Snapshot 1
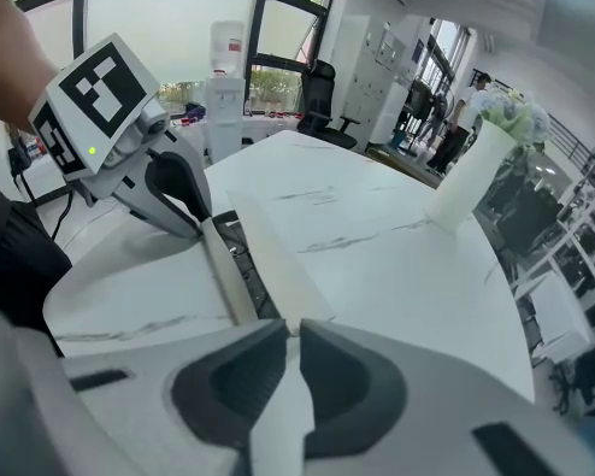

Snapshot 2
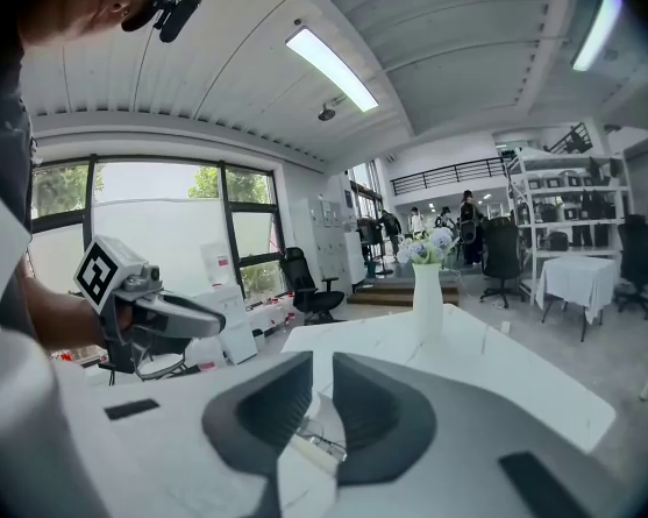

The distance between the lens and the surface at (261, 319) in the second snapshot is 212.4 cm.
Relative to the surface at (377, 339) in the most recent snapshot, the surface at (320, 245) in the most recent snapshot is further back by 218.4 cm.
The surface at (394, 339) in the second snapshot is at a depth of 50.6 cm.
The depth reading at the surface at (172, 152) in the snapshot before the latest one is 15.4 cm.
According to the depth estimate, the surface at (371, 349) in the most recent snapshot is 47.9 cm from the camera.
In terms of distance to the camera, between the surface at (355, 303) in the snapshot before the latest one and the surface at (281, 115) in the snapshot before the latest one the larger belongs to the surface at (281, 115) in the snapshot before the latest one.
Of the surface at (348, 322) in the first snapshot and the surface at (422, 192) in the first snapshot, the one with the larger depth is the surface at (422, 192) in the first snapshot.
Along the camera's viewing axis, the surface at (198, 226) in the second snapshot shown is 198.3 cm out.
